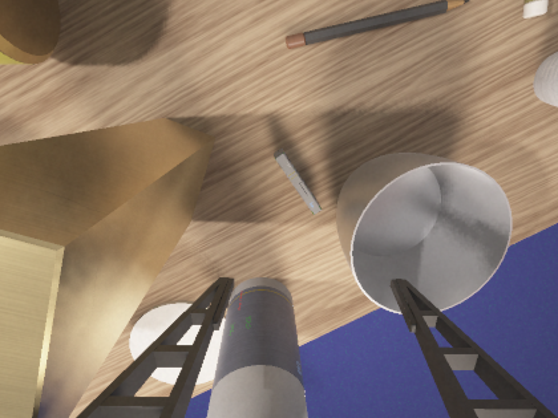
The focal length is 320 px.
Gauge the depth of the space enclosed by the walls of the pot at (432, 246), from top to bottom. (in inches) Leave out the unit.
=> 2.9
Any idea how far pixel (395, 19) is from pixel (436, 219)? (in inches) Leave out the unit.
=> 6.2
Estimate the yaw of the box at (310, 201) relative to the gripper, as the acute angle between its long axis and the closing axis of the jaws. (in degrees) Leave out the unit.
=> 56
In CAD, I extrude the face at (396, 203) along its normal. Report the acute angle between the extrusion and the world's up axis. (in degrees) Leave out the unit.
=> 0
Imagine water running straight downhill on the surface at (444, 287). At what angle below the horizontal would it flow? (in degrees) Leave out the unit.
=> 89
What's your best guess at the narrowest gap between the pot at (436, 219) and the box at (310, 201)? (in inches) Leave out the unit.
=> 0.4
